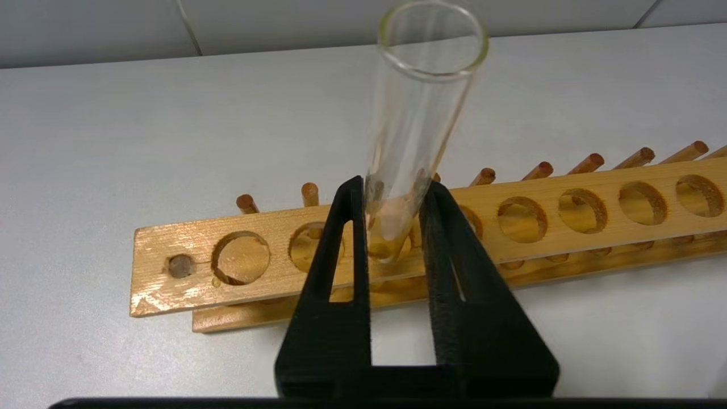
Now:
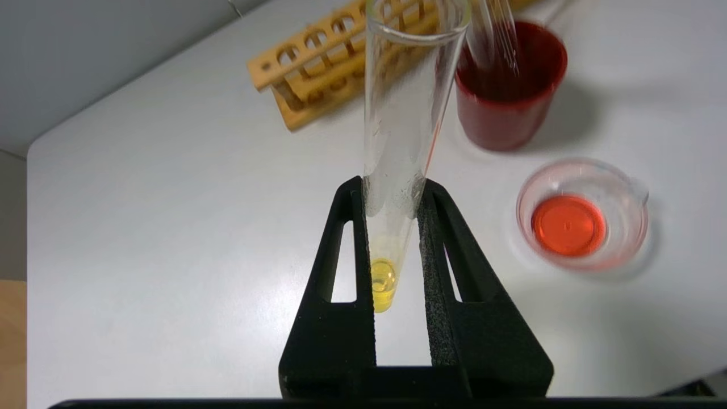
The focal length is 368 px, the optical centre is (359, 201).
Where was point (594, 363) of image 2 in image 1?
out of view
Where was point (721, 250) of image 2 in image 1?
out of view
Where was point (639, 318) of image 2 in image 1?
out of view
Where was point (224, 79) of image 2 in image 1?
[119, 156]
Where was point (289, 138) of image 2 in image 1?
[191, 344]
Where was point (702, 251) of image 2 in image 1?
out of view
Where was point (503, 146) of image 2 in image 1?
out of view
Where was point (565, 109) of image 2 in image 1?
out of view
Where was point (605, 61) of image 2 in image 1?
out of view
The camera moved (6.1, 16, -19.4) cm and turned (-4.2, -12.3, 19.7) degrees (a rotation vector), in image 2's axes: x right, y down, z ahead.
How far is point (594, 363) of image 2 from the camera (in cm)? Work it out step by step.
Same point in image 1: out of view, so can't triangulate
Depth by eye ≈ 27.7 cm
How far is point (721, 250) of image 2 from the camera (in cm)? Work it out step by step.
Same point in image 1: out of view, so can't triangulate
Depth by eye ≈ 27.7 cm
